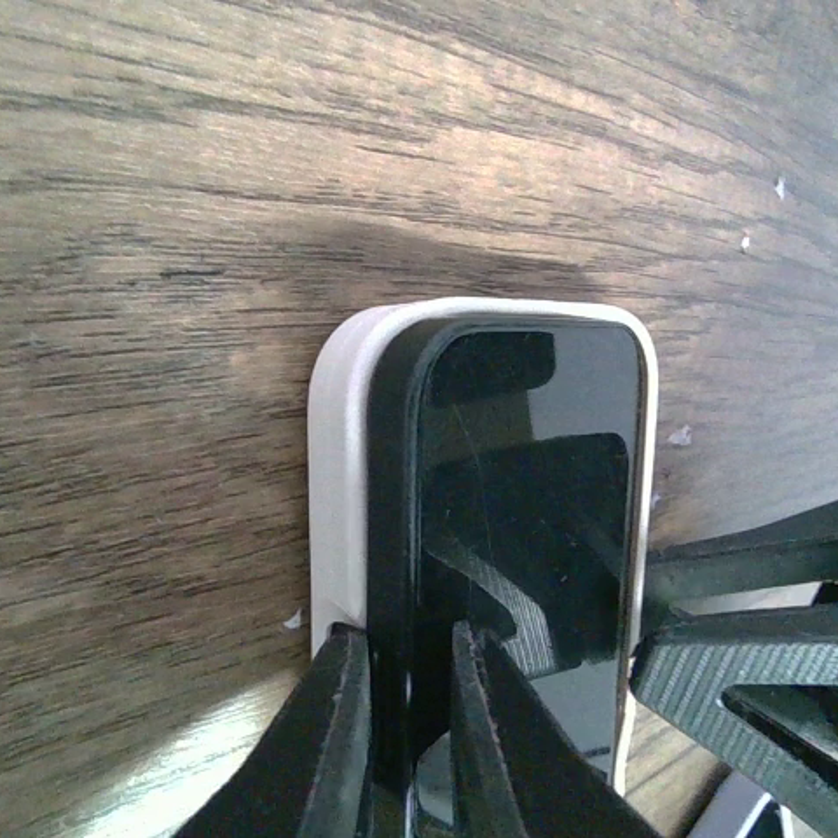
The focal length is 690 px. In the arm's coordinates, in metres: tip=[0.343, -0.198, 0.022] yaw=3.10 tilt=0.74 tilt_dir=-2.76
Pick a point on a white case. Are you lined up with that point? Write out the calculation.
White case: pixel (339, 454)
Going straight down, the gripper lands at: (411, 674)
Error right in the image ~ -0.007 m
Error up in the image ~ 0.032 m
Image right, in the arm's axes = (cos(yaw), sin(yaw)) = (cos(3.10), sin(3.10)) = (-0.999, 0.042)
Image up, in the arm's axes = (-sin(yaw), cos(yaw)) = (-0.042, -0.999)
Move = error right * image right + error up * image up = -0.007 * (-0.999, 0.042) + 0.032 * (-0.042, -0.999) = (0.006, -0.032) m
New position = tip + move = (0.343, -0.198) + (0.006, -0.032) = (0.349, -0.230) m
Length of the move = sqrt(0.006**2 + (-0.032)**2) = 0.033 m
Lined up (within 0.02 m)? 0.033 >= 0.02, so no
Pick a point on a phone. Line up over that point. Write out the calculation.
Phone: pixel (529, 473)
Going straight down, the gripper lands at: (411, 674)
Error right in the image ~ 0.020 m
Error up in the image ~ 0.027 m
Image right, in the arm's axes = (cos(yaw), sin(yaw)) = (cos(3.10), sin(3.10)) = (-0.999, 0.042)
Image up, in the arm's axes = (-sin(yaw), cos(yaw)) = (-0.042, -0.999)
Move = error right * image right + error up * image up = 0.020 * (-0.999, 0.042) + 0.027 * (-0.042, -0.999) = (-0.021, -0.026) m
New position = tip + move = (0.343, -0.198) + (-0.021, -0.026) = (0.322, -0.224) m
Length of the move = sqrt((-0.021)**2 + (-0.026)**2) = 0.033 m
Lined up to begin with (within 0.02 m)? 0.033 >= 0.02, so no
